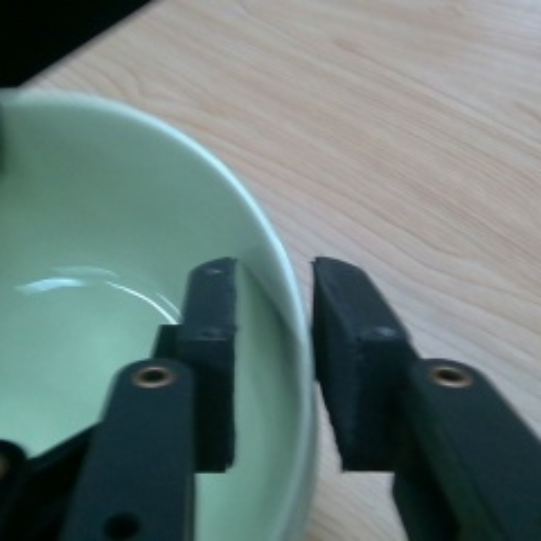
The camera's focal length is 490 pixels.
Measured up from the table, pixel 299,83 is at 0.0 inches.
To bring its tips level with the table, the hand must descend 3.3 inches.
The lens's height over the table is 7.1 inches.
